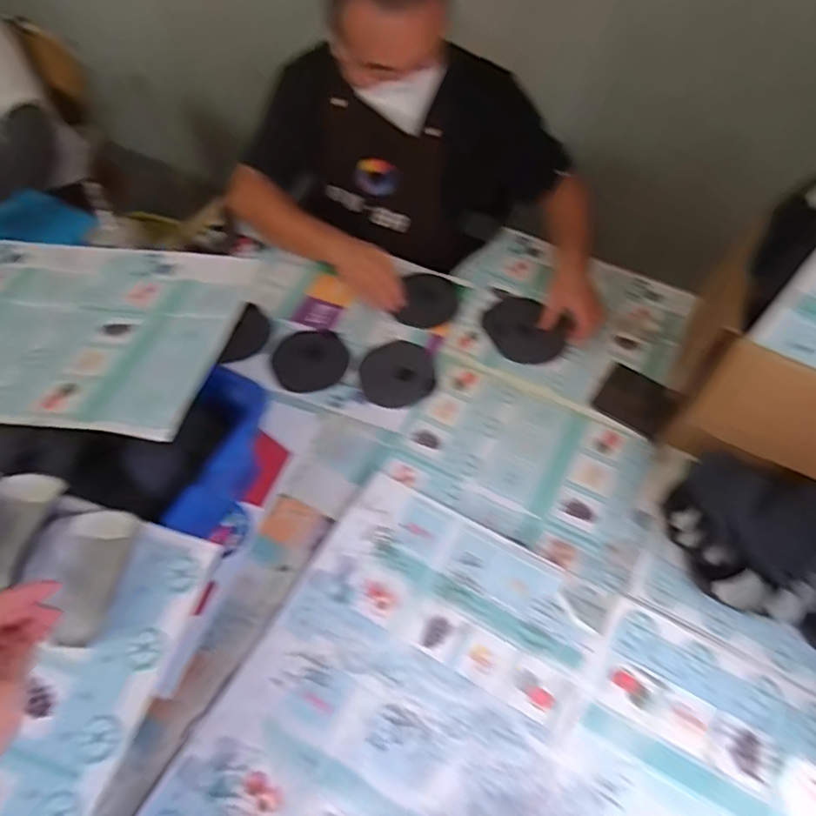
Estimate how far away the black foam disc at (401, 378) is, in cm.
104.5
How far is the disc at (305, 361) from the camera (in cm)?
103.4
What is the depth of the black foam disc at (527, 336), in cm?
109.5
